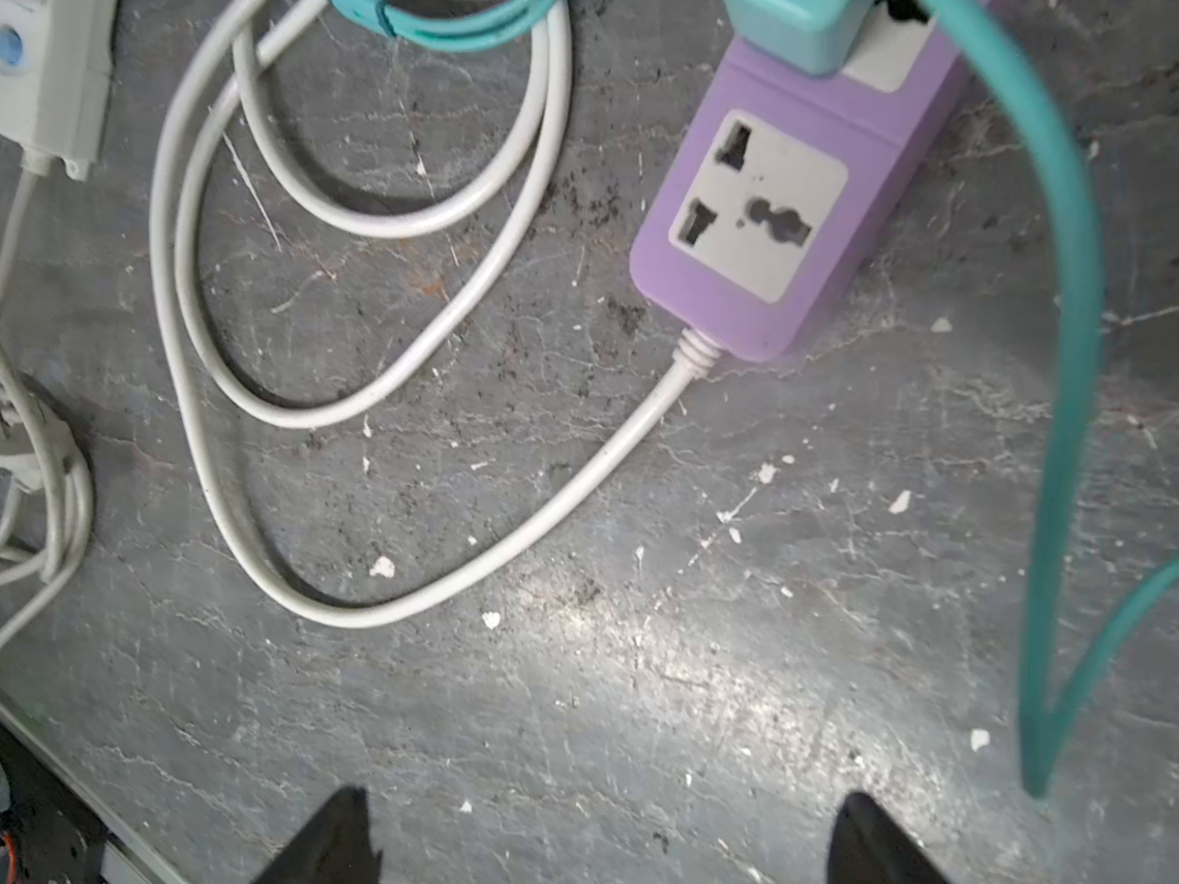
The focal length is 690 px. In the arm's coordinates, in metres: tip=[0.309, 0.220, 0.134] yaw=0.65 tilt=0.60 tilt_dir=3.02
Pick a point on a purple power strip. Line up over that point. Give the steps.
Purple power strip: pixel (802, 154)
Spot straight below the gripper: (780, 581)
Offset right in the image ≈ 0.010 m
Offset up in the image ≈ 0.106 m
Image right, in the arm's axes = (cos(yaw), sin(yaw)) = (cos(0.65), sin(0.65)) = (0.796, 0.605)
Image up, in the arm's axes = (-sin(yaw), cos(yaw)) = (-0.605, 0.796)
Move = offset right * image right + offset up * image up = 0.010 * (0.796, 0.605) + 0.106 * (-0.605, 0.796) = (-0.056, 0.090) m
Target = tip + move = (0.309, 0.220) + (-0.056, 0.090) = (0.253, 0.310) m
Length of the move = sqrt((-0.056)^2 + 0.090^2) = 0.106 m
Lined up already (within 0.02 m)? 0.106 >= 0.02, so no
